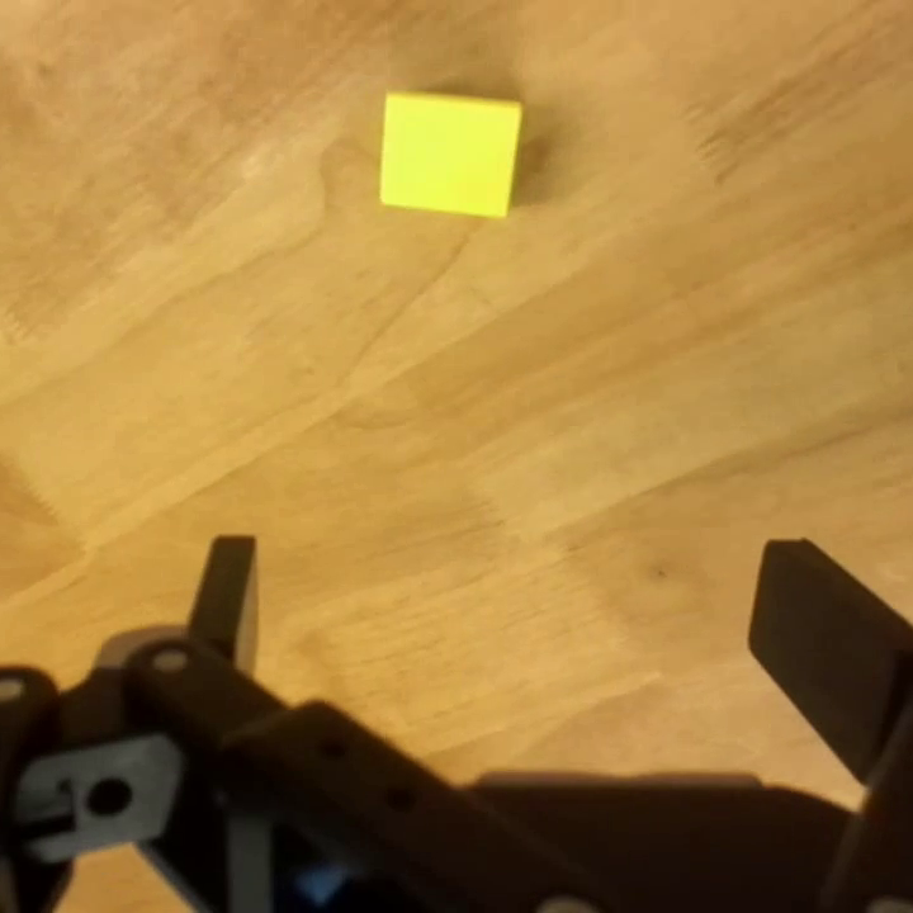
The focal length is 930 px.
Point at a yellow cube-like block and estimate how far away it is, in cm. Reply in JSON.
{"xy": [452, 135], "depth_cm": 23.6}
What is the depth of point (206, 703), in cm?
10.7
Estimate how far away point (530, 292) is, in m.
0.282
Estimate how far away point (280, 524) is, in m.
0.352
